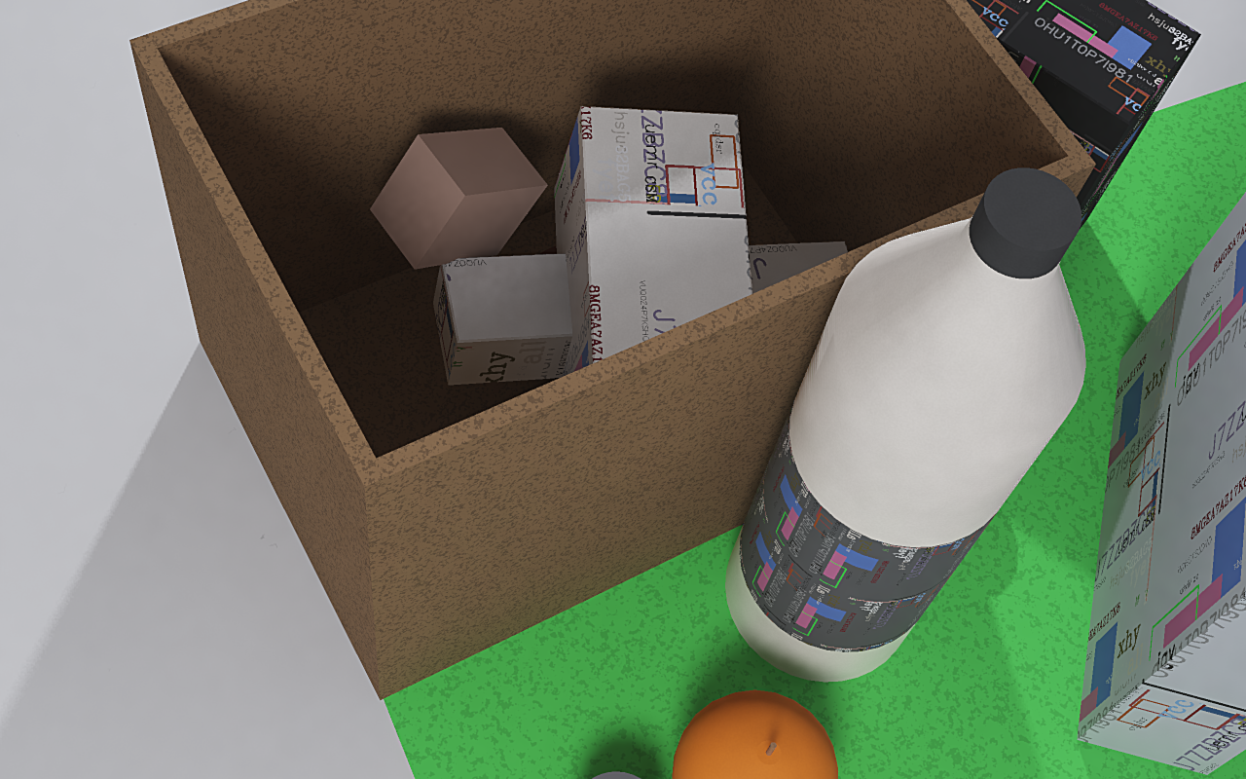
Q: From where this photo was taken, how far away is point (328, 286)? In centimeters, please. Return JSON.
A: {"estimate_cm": 80.8}
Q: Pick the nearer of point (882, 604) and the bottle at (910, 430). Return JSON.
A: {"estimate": "bottle at (910, 430)"}
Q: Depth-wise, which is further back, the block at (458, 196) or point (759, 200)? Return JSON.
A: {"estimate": "point (759, 200)"}
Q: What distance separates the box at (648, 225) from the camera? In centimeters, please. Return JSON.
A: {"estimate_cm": 69.8}
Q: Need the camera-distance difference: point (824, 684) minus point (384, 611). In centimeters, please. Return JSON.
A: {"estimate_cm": 11.4}
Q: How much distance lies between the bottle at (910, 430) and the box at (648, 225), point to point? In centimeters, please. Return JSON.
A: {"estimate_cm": 18.7}
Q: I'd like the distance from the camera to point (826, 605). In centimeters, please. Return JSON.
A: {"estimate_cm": 68.2}
